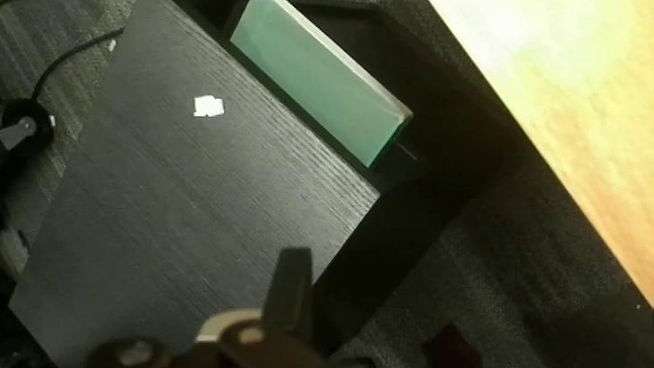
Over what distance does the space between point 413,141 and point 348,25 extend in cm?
26.0

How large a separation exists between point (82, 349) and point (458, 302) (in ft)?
1.891

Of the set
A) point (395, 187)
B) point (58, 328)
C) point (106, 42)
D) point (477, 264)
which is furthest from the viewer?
point (106, 42)

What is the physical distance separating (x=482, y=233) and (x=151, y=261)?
20.93 inches

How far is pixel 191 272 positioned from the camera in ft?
2.246

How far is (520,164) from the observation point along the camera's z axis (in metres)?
0.963

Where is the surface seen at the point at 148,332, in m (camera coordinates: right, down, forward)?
(-0.201, 0.167, 0.739)

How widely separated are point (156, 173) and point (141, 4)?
0.168 meters

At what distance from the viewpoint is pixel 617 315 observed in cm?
93.5

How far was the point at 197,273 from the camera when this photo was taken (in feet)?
2.230

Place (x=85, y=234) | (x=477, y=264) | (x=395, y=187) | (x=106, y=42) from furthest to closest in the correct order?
(x=106, y=42), (x=477, y=264), (x=85, y=234), (x=395, y=187)

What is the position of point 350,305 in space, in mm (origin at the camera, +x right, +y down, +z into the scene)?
(33, 165, 873)

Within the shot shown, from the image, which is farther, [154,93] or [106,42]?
[106,42]

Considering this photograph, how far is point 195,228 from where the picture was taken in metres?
0.669

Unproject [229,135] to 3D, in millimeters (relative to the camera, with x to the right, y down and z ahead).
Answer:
(-92, -46, 622)

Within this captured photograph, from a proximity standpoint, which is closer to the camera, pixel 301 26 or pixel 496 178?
pixel 301 26

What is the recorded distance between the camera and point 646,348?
925 millimetres

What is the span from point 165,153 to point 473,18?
48.8cm

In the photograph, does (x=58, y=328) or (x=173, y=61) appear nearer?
(x=173, y=61)

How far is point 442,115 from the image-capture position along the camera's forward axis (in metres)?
0.830

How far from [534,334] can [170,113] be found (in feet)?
2.206

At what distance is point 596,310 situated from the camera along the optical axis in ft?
3.114

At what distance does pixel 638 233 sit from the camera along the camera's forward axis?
216mm
